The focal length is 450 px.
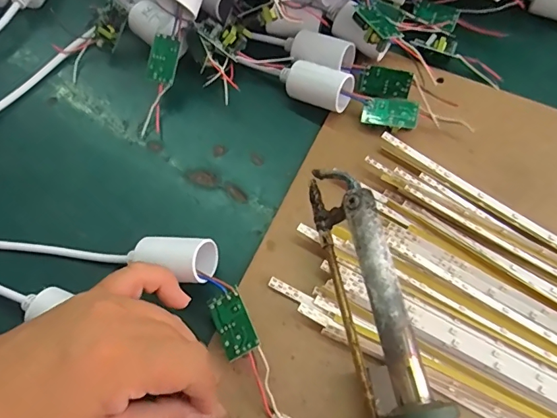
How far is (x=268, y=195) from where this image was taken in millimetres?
314

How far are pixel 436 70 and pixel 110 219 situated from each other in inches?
10.50

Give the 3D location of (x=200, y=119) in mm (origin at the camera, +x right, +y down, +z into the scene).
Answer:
(-60, -68, 345)

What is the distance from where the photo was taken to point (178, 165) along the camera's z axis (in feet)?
1.072

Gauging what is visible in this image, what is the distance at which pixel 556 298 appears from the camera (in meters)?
0.272

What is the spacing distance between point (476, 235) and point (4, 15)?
400mm

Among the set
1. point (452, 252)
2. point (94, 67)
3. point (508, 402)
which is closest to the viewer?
point (508, 402)

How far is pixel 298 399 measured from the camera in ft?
0.846

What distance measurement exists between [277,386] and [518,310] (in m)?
0.148

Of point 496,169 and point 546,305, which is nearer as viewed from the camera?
point 546,305

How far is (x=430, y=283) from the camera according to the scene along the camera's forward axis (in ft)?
0.887

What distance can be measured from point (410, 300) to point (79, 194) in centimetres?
23.1

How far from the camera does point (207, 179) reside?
1.057 ft

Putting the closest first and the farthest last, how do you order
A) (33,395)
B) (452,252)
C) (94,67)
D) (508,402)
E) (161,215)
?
1. (33,395)
2. (508,402)
3. (452,252)
4. (161,215)
5. (94,67)

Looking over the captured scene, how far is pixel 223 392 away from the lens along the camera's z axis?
257 mm

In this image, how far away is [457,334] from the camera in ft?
0.851

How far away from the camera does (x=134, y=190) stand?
0.319 meters

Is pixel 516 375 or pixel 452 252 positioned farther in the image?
pixel 452 252

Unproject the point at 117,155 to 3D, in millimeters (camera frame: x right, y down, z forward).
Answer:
(-118, -39, 330)

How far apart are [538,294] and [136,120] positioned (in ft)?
0.966

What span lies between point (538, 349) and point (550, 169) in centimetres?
13.2

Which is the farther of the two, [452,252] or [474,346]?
[452,252]

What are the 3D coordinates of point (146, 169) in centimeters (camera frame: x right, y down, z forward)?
(-9.5, -2.8, 32.6)
